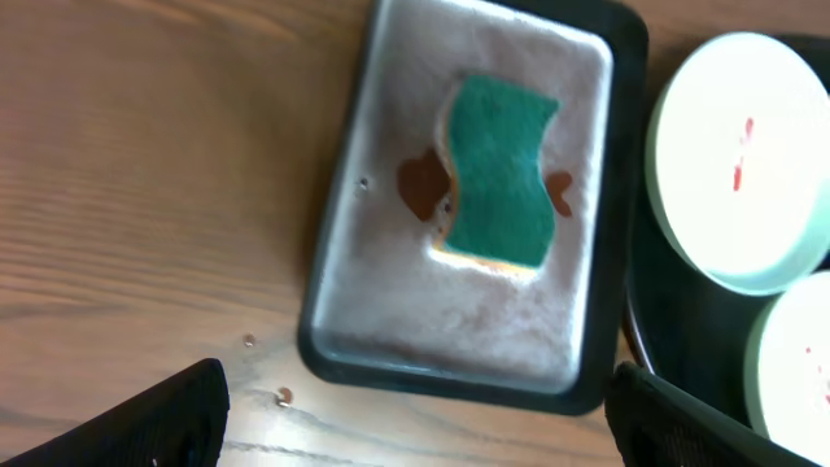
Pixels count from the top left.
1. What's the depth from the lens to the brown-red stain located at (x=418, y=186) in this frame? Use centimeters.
27.1 cm
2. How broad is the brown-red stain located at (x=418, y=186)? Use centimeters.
3.4 cm
